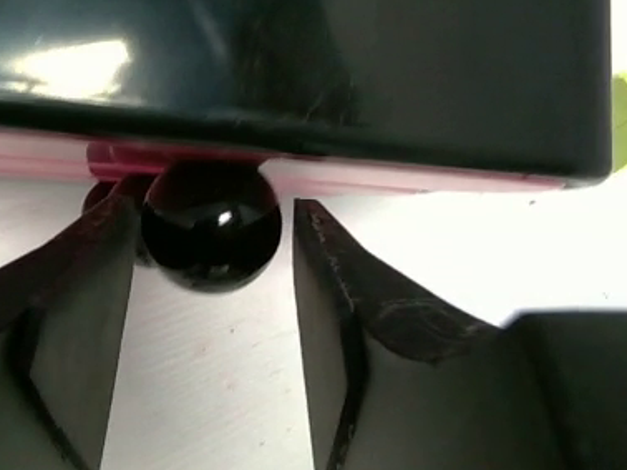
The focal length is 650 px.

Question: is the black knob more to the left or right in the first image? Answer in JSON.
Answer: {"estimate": "left"}

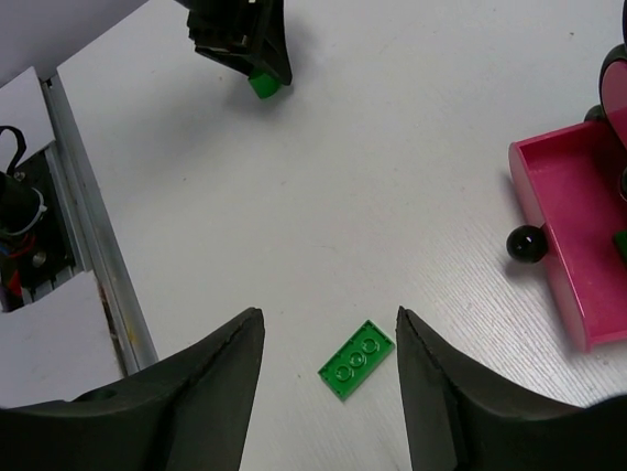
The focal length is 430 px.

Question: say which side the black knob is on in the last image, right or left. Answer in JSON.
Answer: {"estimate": "right"}

